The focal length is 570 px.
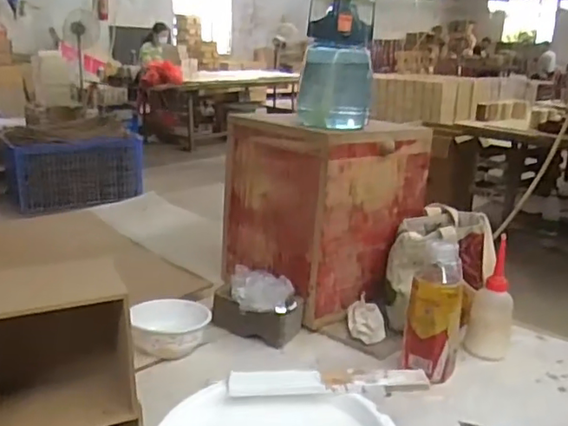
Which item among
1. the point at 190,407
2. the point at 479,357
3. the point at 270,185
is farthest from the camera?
the point at 270,185

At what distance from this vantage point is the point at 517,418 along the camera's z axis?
0.713 m

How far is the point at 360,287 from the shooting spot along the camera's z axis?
3.054ft

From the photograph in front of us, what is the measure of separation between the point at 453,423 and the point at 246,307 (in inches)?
12.43

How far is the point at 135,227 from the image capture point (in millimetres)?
1542

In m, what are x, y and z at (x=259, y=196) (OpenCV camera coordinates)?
(-0.040, -0.028, 0.952)

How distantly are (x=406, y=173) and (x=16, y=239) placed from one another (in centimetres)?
82.4

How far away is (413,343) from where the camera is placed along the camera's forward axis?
0.781 m

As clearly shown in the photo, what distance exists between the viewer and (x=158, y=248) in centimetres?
154.5

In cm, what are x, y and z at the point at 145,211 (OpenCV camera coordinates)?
(-37.5, -0.5, 154.7)

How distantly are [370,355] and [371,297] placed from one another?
0.128 meters

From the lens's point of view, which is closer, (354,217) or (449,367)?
(449,367)

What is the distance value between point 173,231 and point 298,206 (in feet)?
2.456

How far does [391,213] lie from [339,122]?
8.15 inches

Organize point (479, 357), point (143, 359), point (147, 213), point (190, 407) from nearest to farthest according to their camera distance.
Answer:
1. point (190, 407)
2. point (143, 359)
3. point (479, 357)
4. point (147, 213)

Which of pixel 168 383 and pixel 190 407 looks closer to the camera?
pixel 190 407

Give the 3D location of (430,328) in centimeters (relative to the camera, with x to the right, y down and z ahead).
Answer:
(19.3, 15.2, 75.2)

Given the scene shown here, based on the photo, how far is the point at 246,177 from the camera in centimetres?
97.2

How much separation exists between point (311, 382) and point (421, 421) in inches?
7.56

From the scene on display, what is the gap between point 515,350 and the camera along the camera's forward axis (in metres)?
0.878

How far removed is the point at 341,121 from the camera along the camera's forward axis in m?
0.821

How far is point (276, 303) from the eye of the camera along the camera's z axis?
0.822m
